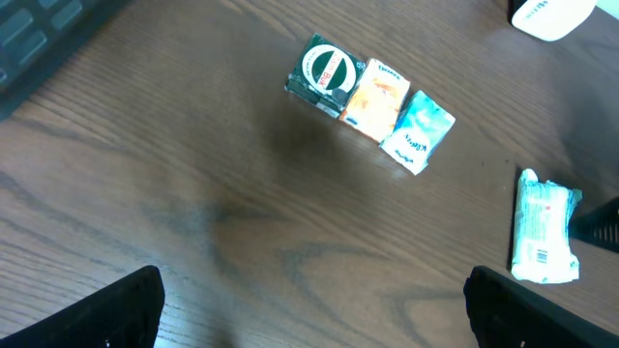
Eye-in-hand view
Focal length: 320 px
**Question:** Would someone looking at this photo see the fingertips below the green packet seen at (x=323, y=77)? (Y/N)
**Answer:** Y.

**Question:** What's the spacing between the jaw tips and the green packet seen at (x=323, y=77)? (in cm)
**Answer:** Something like 24.6 cm.

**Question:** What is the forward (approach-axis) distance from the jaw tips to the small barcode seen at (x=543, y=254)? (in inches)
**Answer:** 7.8 in or so.

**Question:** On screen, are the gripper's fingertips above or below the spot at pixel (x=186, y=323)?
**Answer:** In the picture, the gripper's fingertips are above the spot at pixel (x=186, y=323).

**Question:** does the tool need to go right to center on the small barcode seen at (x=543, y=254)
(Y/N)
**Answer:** Y.

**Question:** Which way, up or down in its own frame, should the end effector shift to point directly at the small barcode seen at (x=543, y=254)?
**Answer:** Shift down.

